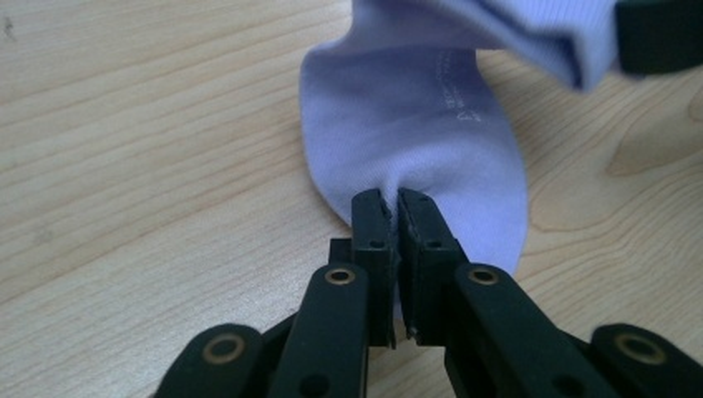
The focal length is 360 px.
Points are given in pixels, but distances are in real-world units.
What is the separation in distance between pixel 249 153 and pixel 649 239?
0.146 m

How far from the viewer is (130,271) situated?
0.109m

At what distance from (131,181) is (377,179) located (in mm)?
85

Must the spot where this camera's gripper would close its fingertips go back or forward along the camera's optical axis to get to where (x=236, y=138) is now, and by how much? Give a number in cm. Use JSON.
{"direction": "forward", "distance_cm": 1.9}

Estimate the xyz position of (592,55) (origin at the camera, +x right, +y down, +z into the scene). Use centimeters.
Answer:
(5.5, -3.3, 8.1)

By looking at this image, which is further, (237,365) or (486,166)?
(486,166)

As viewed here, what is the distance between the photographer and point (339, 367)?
0.050m

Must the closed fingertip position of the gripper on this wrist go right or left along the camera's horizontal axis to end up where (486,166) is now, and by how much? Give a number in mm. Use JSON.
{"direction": "right", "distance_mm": 31}

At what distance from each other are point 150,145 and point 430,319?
0.113 metres

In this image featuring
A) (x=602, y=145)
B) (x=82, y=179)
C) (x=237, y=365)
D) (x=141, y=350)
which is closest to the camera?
(x=237, y=365)

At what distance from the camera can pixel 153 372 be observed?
9.8 centimetres

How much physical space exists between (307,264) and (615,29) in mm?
105

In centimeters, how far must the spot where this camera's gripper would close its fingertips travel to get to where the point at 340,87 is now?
4.6

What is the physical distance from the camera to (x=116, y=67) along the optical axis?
0.471 feet

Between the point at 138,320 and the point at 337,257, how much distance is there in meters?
0.065

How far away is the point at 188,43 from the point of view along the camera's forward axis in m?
0.152

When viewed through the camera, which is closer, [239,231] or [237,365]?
[237,365]

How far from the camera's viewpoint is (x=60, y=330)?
101mm

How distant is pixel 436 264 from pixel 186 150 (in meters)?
0.100

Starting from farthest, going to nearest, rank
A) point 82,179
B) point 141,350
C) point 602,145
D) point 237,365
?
point 602,145, point 82,179, point 141,350, point 237,365

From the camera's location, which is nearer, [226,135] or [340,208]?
[340,208]

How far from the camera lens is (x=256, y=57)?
15.2cm

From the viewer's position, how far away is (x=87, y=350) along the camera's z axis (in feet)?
0.324

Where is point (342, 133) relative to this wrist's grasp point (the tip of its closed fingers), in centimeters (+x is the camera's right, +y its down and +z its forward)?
(-1.3, -2.8, 0.1)

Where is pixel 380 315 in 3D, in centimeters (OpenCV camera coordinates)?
(0.6, 2.4, 7.5)

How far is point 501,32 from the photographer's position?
7.9 cm

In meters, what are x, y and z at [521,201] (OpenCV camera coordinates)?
(0.052, 0.001, 0.109)
